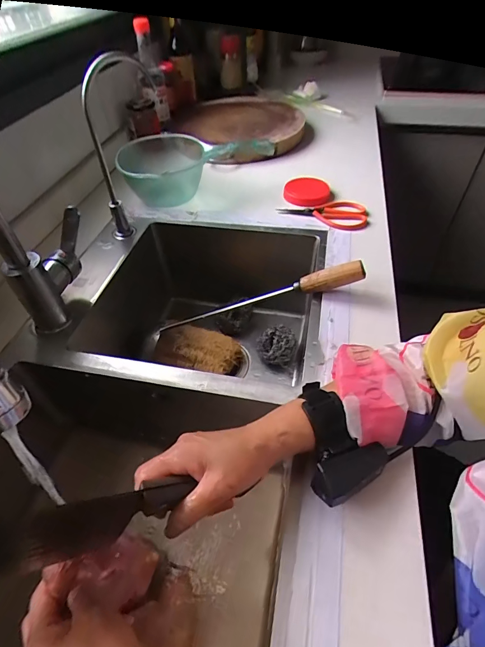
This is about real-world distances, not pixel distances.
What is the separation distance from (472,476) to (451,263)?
135.4 cm

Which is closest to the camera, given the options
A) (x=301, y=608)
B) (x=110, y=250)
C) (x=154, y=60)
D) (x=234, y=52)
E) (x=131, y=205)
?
(x=301, y=608)

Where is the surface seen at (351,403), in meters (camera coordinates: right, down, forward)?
(0.099, 0.073, 0.326)

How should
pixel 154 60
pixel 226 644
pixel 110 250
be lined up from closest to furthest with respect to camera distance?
pixel 226 644 → pixel 110 250 → pixel 154 60

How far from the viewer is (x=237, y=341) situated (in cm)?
70.8

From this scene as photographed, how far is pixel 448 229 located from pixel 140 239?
115.8 cm

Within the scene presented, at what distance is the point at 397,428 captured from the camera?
332 millimetres

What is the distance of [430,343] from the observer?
13.15 inches

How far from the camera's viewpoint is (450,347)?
1.090 feet

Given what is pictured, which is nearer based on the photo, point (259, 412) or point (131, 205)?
point (259, 412)

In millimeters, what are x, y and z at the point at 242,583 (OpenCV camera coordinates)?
(0, 316, 435)

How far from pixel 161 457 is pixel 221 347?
36.9cm

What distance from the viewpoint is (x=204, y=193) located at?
73.1cm

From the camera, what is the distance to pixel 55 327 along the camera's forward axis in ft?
1.595

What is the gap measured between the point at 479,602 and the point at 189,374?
0.324 meters

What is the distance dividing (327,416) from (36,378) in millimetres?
403

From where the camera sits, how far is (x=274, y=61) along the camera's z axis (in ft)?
4.892

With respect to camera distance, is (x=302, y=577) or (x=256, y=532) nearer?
(x=302, y=577)

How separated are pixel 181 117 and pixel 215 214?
0.640 metres

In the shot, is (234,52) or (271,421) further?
(234,52)

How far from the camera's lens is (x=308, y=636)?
0.890ft

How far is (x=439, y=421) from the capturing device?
336 millimetres

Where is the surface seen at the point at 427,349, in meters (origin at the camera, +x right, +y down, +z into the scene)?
(0.172, 0.024, 0.334)
